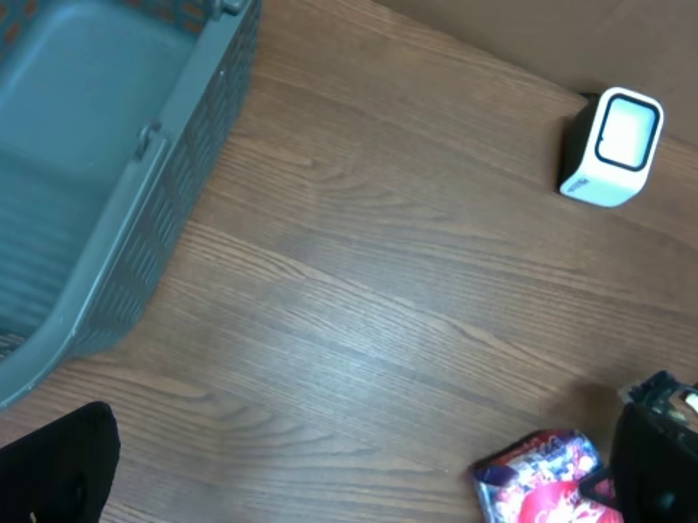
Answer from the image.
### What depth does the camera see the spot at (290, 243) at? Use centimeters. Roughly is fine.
roughly 53 centimeters

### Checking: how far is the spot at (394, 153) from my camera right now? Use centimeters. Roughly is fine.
roughly 58 centimeters

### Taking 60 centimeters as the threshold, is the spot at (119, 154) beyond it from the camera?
no

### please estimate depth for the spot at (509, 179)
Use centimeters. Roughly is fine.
roughly 61 centimeters

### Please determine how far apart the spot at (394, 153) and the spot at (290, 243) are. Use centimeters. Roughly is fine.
roughly 17 centimeters

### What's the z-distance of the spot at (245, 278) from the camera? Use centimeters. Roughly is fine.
roughly 51 centimeters

